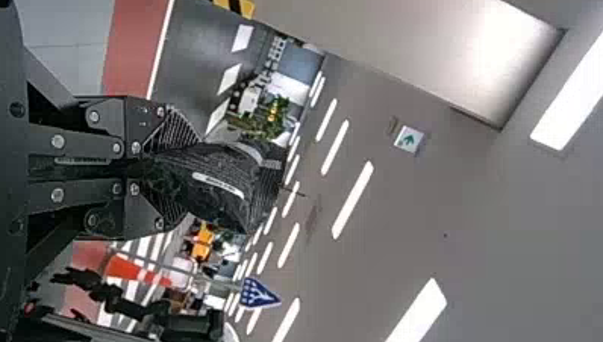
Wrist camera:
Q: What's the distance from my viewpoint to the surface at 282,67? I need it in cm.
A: Approximately 1264.2 cm.
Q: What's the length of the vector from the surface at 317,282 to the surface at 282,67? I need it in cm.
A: It comes to 970.0 cm.
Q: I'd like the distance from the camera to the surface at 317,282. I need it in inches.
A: Its depth is about 189.7 in.
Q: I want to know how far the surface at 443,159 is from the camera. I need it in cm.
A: 287.6 cm from the camera.
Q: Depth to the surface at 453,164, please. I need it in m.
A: It's about 2.702 m away.
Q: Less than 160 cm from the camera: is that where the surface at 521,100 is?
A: no
